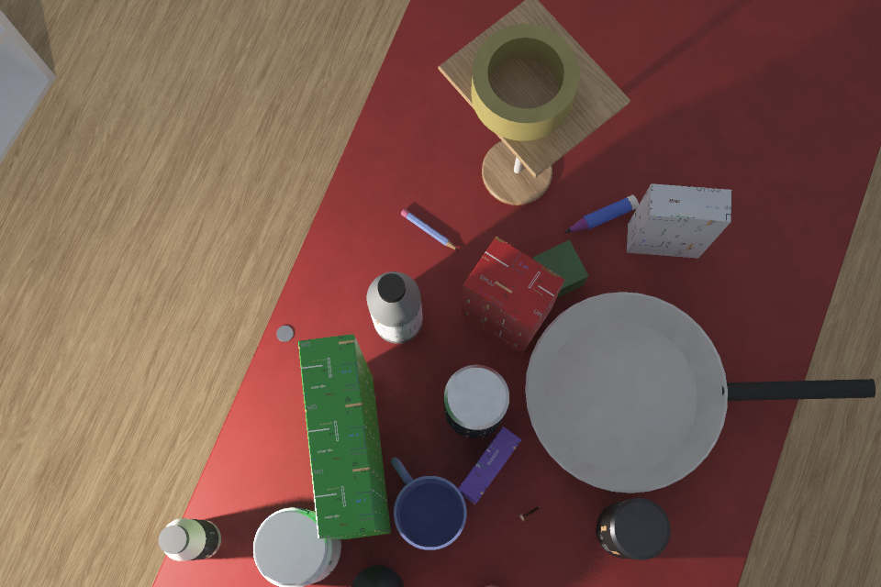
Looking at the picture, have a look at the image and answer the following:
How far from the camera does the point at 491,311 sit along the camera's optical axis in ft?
4.020

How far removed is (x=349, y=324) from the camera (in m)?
1.348

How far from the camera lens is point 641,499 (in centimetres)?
118.2

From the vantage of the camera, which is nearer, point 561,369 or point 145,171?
point 561,369

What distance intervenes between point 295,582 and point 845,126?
0.897 meters

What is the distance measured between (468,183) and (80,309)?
100.7cm

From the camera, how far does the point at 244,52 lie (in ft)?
7.167

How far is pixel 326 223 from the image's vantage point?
1378 mm

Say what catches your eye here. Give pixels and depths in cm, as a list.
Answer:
- bottle [395, 306]: 119.8 cm
- mug [429, 510]: 129.3 cm

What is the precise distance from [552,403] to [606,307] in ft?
0.439

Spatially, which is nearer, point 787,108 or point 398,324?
point 398,324

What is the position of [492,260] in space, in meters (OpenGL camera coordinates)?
(0.057, 0.037, -1.197)

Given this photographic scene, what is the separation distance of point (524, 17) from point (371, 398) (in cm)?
45.1

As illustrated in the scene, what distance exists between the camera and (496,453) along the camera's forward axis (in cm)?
124.5

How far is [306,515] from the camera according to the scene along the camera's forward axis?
116.4 centimetres

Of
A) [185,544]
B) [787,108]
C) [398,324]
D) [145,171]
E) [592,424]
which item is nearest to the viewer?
[185,544]

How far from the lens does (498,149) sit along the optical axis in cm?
139.1

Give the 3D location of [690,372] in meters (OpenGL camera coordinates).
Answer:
(0.307, -0.098, -1.329)
